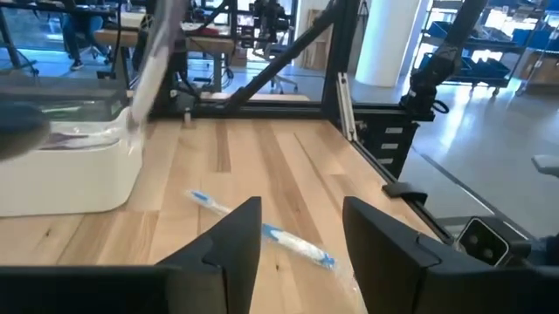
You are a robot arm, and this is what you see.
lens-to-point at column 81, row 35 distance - 312cm
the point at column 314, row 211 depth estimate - 36cm
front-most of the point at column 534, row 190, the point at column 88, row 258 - the point at column 88, row 258
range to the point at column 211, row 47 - 166cm
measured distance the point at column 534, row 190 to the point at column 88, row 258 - 288cm
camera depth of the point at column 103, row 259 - 26cm
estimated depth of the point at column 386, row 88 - 401cm
